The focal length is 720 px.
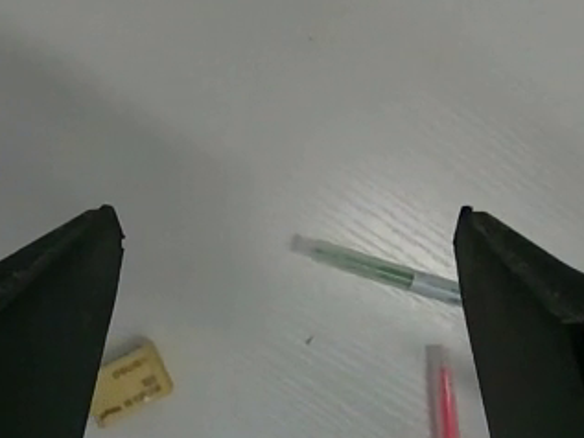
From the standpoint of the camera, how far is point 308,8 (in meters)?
0.316

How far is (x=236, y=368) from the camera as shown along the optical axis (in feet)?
1.051

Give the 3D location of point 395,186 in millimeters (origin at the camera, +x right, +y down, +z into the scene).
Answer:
(46, -15, 324)

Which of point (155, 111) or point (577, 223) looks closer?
point (155, 111)

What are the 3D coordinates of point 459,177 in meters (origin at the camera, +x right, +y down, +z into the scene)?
(0.077, -0.019, 0.327)

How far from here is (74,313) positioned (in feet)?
0.419

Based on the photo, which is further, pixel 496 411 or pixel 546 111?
pixel 546 111

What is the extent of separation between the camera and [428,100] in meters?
0.324

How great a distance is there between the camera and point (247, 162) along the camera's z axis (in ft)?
1.038

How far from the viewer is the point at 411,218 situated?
32.5cm

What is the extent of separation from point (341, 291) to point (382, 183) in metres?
0.051

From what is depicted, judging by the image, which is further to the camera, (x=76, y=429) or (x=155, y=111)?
(x=155, y=111)

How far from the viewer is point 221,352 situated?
12.57 inches

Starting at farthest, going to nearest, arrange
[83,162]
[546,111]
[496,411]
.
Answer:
[546,111] > [83,162] > [496,411]

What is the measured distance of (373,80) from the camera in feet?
1.052

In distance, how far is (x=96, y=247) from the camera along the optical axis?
0.139 m

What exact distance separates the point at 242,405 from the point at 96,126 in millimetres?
135

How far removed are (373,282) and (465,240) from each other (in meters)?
0.180

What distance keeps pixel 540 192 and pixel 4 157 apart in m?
0.238

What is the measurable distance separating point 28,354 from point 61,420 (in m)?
0.019

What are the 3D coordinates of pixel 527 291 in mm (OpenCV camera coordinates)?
(33, 10, 102)

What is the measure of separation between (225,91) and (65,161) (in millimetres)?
74

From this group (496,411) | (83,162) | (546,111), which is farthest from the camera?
(546,111)
